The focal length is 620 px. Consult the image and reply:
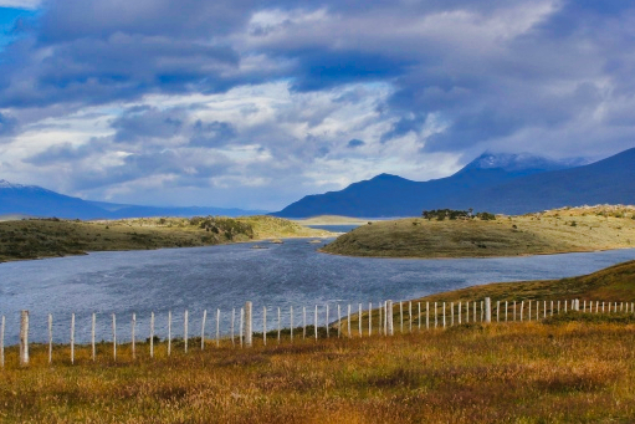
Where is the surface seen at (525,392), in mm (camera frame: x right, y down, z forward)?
(5096, 4449, 15255)

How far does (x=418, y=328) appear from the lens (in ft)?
125

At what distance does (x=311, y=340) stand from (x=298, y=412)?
67.5 feet

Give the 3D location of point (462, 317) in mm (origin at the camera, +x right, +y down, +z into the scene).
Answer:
(12829, 9400, 54806)

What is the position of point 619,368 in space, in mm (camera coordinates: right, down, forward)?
(8466, 4414, 17491)

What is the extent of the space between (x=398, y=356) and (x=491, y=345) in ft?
15.2

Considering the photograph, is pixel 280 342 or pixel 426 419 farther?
pixel 280 342

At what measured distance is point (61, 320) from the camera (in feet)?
206

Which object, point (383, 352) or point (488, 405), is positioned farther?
point (383, 352)

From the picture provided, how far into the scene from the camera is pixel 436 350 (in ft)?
77.5

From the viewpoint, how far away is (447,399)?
47.2 ft

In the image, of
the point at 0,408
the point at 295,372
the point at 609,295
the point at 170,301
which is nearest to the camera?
the point at 0,408

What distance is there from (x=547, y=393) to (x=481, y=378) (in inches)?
84.6

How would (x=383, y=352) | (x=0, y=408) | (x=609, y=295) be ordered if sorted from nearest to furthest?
(x=0, y=408), (x=383, y=352), (x=609, y=295)

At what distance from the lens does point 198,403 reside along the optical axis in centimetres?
1440

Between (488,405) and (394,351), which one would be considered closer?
(488,405)

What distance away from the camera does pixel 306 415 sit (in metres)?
12.8

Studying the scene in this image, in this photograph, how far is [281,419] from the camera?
12585 millimetres

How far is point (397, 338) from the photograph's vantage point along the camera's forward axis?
30311 millimetres

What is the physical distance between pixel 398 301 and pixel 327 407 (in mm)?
61691

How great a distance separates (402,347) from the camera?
25400 millimetres

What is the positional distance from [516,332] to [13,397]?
2179 centimetres

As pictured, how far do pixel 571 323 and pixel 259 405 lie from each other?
23.1m
